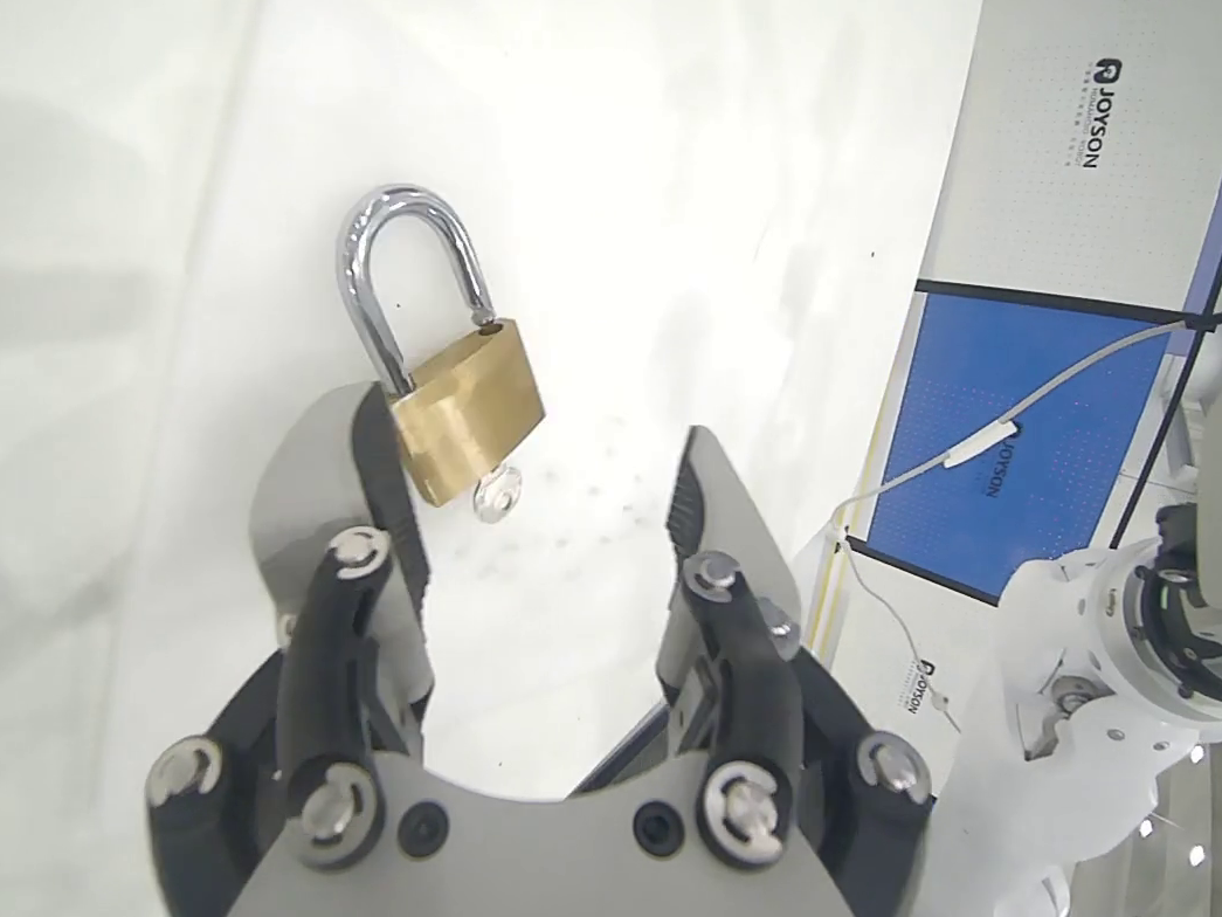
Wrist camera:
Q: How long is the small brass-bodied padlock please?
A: Lengthwise, the small brass-bodied padlock comes in at around 0.07m.
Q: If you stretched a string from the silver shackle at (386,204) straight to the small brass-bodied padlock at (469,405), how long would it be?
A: The vector from the silver shackle at (386,204) to the small brass-bodied padlock at (469,405) has a length of 0.05m.
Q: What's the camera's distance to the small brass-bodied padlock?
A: The camera sees the small brass-bodied padlock at a depth of 0.14m.
